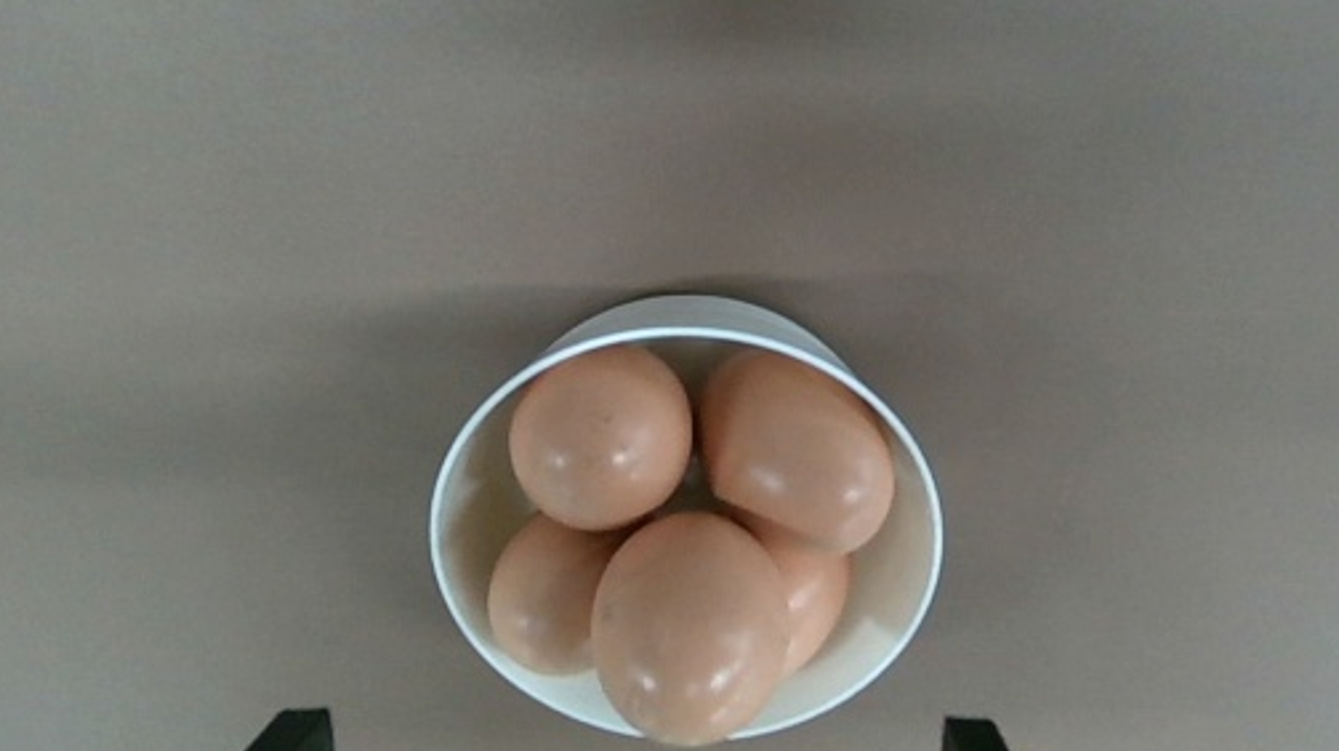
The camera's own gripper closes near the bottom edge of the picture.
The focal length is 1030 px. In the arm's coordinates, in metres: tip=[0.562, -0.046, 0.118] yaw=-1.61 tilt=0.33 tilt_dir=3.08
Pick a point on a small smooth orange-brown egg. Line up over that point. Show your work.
Small smooth orange-brown egg: at (597, 438)
Going straight down, the gripper lands at: (663, 512)
Gap right in the image ≈ -0.015 m
Gap up in the image ≈ 0.015 m
Image right, in the arm's axes = (cos(yaw), sin(yaw)) = (cos(-1.61), sin(-1.61)) = (-0.039, -0.999)
Image up, in the arm's axes = (-sin(yaw), cos(yaw)) = (0.999, -0.039)
Move = gap right * image right + gap up * image up = -0.015 * (-0.039, -0.999) + 0.015 * (0.999, -0.039) = (0.016, 0.014) m
New position = tip + move = (0.562, -0.046) + (0.016, 0.014) = (0.578, -0.032) m
Distance to move = sqrt(0.016^2 + 0.014^2) = 0.021 m
Lined up before the move (within 0.02 m)? 0.021 >= 0.02, so no
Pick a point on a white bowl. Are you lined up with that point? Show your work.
White bowl: at (480, 507)
Going straight down, the gripper lands at: (663, 512)
Gap right in the image ≈ -0.047 m
Gap up in the image ≈ -0.017 m
Image right, in the arm's axes = (cos(yaw), sin(yaw)) = (cos(-1.61), sin(-1.61)) = (-0.039, -0.999)
Image up, in the arm's axes = (-sin(yaw), cos(yaw)) = (0.999, -0.039)
Move = gap right * image right + gap up * image up = -0.047 * (-0.039, -0.999) + (-0.017) * (0.999, -0.039) = (-0.015, 0.048) m
New position = tip + move = (0.562, -0.046) + (-0.015, 0.048) = (0.547, 0.002) m
Distance to move = sqrt((-0.015)^2 + 0.048^2) = 0.050 m
Lined up (within 0.02 m)? 0.050 >= 0.02, so no
